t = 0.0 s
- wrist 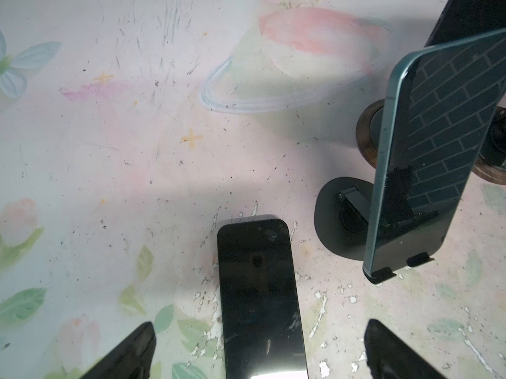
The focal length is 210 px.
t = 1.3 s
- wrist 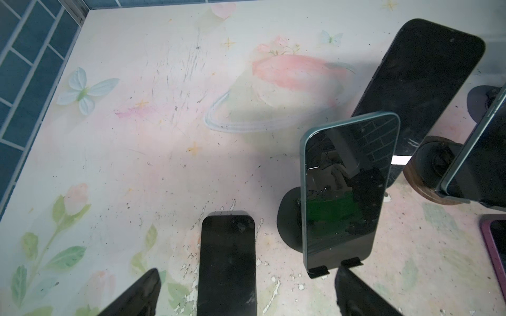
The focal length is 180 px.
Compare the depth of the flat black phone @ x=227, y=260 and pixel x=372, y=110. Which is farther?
flat black phone @ x=227, y=260
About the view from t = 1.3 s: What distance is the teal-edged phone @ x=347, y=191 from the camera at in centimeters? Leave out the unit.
14.4
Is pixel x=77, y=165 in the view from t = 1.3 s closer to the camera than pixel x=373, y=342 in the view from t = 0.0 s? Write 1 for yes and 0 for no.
0
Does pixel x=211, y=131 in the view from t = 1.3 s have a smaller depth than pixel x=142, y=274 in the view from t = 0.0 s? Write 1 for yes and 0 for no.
0
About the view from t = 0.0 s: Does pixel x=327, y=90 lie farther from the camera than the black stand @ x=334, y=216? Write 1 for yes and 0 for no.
1
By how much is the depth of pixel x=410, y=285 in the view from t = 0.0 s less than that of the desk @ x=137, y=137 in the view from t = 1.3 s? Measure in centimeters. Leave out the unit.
9.9
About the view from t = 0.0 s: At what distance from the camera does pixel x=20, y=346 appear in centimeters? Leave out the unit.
19.0
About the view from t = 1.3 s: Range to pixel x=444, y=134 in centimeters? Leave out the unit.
26.5
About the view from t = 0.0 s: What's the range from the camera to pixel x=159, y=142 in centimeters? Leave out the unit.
25.3
